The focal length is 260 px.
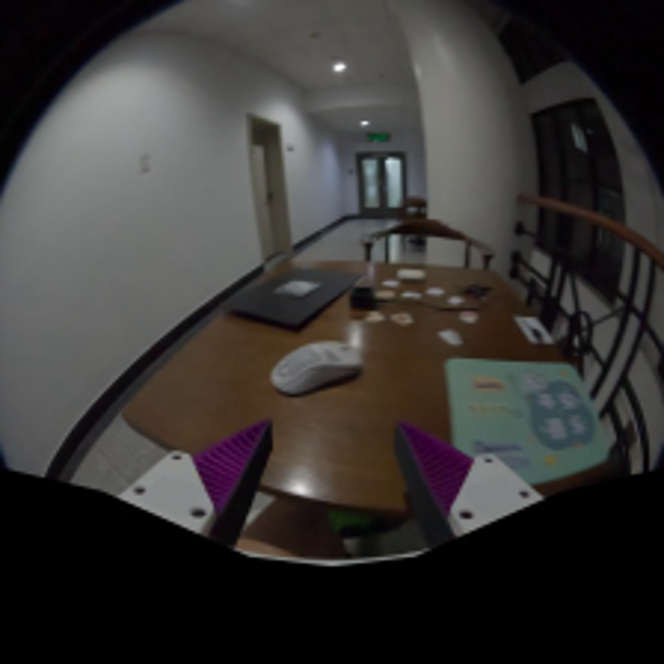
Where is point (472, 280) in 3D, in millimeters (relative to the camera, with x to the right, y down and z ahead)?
(385, -140, 630)

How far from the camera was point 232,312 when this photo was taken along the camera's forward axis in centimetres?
55.6

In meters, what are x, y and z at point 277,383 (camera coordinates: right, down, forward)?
(-0.073, 0.069, 0.332)

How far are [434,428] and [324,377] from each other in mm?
153

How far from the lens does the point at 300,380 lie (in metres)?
0.33

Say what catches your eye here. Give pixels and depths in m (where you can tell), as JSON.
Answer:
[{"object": "chair", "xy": [425, 232]}, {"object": "brown wooden table", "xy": [268, 416]}, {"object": "railing", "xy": [600, 220]}, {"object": "white computer mouse", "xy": [318, 369], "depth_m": 0.334}]

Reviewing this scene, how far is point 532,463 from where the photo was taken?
0.19 meters

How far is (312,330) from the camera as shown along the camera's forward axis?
1.518 feet

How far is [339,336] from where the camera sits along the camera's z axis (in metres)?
0.44

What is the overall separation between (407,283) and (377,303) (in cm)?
14.4

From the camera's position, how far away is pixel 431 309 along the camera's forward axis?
1.630 feet

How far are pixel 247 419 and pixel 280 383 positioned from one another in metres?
0.07

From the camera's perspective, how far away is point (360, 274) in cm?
69.4

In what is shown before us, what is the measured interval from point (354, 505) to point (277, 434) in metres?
0.12

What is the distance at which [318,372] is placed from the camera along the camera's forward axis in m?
0.33
